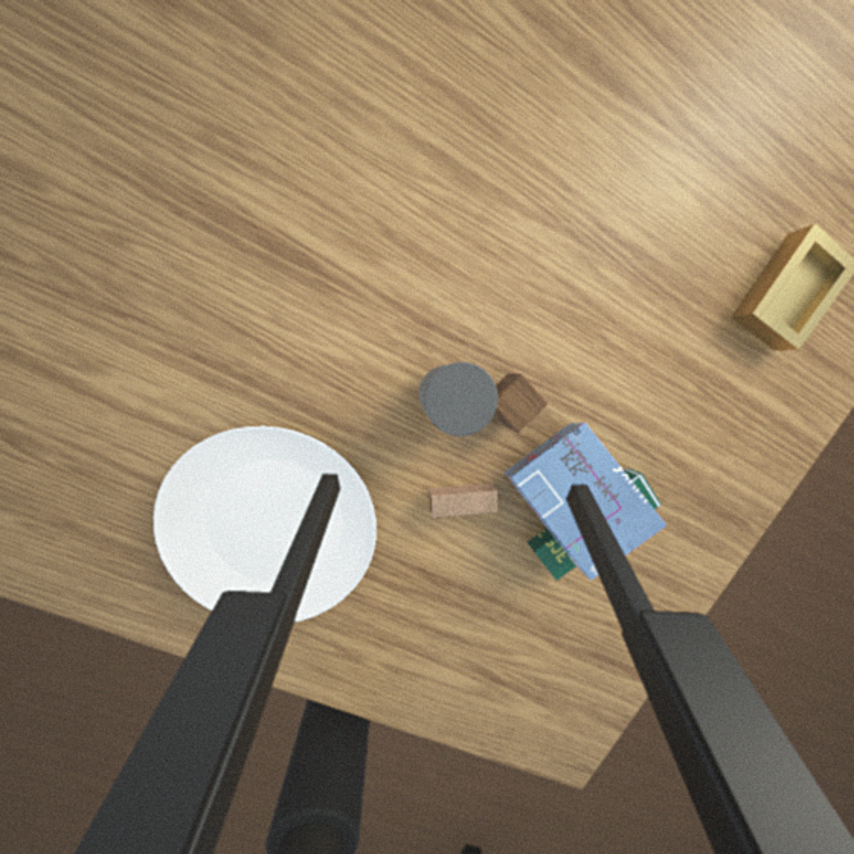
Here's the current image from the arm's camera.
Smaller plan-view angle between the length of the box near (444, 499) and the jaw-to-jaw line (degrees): 5
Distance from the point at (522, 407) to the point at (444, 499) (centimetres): 9.5
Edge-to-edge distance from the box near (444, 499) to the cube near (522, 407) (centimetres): 5.1
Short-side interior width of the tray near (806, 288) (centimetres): 3.7
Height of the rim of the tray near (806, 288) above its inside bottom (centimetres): 0.8
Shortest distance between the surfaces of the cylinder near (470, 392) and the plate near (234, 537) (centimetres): 7.3
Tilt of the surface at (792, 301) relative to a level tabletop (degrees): 0
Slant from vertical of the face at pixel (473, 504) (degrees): 90
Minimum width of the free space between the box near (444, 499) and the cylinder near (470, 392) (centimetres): 5.9
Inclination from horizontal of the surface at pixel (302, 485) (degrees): 0
